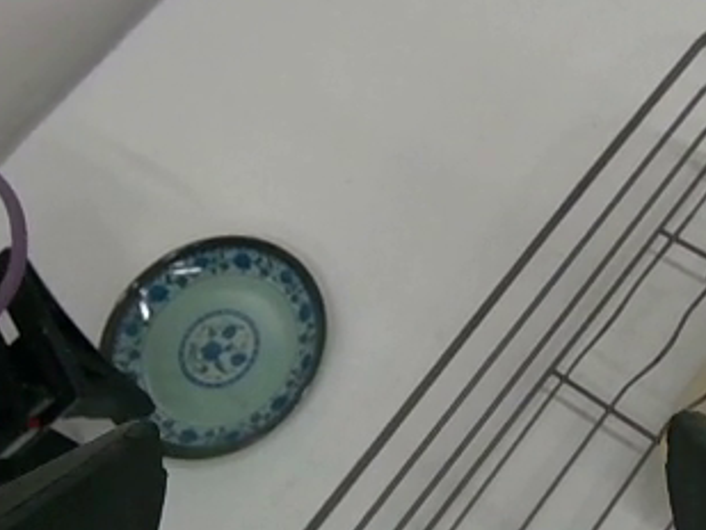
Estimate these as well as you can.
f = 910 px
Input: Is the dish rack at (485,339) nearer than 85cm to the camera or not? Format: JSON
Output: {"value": true}
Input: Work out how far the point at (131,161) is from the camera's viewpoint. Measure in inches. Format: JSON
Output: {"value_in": 26.4}
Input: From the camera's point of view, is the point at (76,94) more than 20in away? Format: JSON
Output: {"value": true}
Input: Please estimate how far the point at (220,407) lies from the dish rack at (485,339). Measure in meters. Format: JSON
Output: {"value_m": 0.166}
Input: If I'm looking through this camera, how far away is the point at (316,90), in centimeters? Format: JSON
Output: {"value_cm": 66.1}
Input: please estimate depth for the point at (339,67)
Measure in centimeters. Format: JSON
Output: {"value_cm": 66.7}
